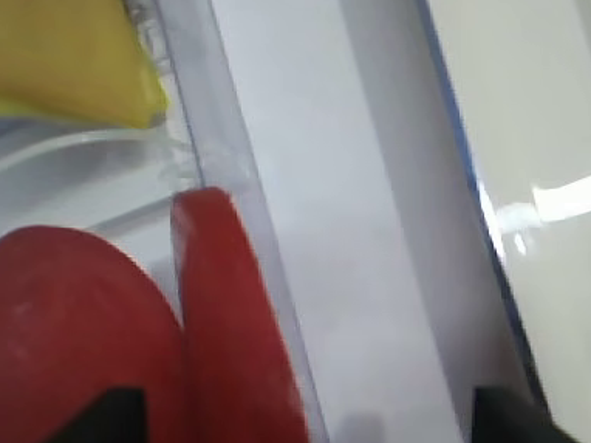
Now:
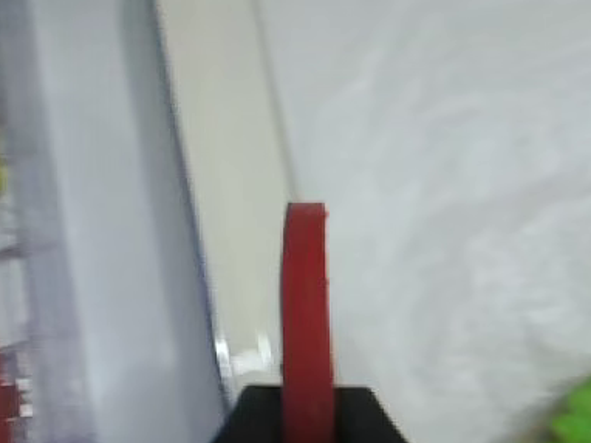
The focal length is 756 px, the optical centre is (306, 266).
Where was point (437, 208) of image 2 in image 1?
out of view
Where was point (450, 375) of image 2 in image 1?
out of view
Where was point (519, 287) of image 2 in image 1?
out of view
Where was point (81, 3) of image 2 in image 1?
out of view
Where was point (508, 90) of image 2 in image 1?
out of view
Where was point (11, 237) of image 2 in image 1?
[185, 179]
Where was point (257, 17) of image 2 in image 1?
out of view
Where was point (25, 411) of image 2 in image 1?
hidden
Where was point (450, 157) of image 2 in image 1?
out of view
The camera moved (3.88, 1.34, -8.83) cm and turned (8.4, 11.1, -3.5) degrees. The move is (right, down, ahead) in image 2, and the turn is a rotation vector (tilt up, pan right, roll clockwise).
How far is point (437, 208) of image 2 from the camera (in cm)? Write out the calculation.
Same point in image 1: out of view, so can't triangulate
Estimated depth ≈ 25.3 cm
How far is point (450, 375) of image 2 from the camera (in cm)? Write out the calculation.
Same point in image 1: out of view, so can't triangulate
Estimated depth ≈ 24.3 cm
